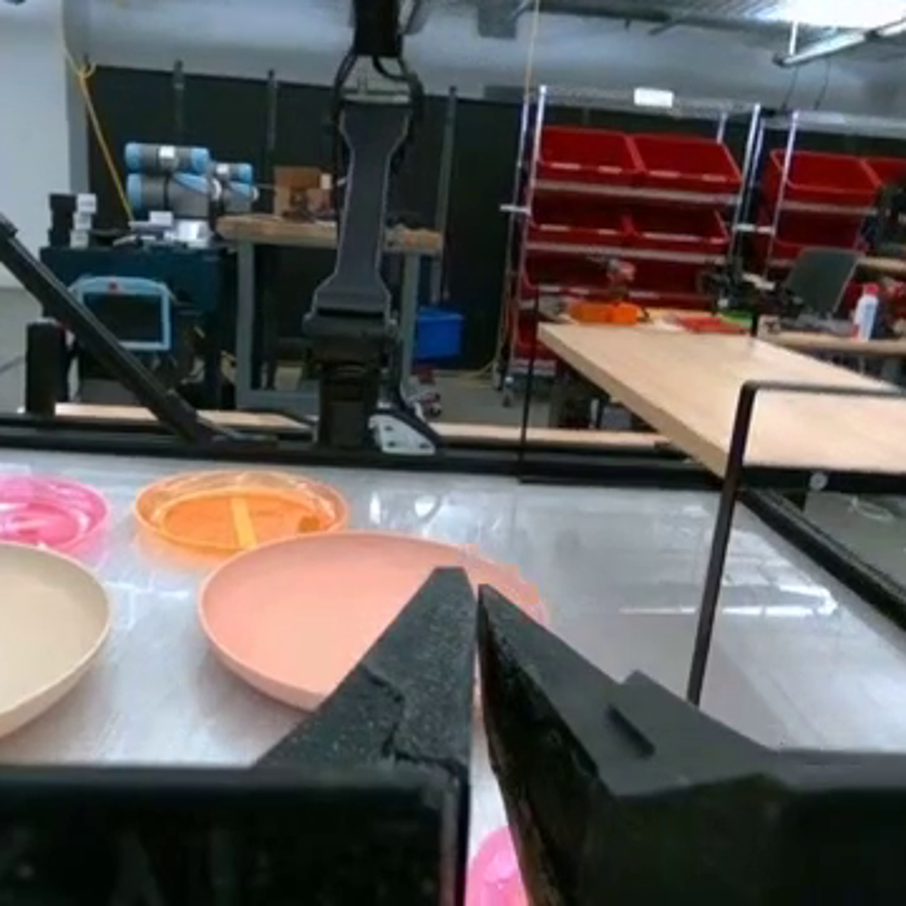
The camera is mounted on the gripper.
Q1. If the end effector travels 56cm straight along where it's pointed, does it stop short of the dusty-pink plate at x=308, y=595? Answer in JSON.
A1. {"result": false}

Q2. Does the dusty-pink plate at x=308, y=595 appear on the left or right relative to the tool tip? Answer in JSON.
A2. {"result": "left"}

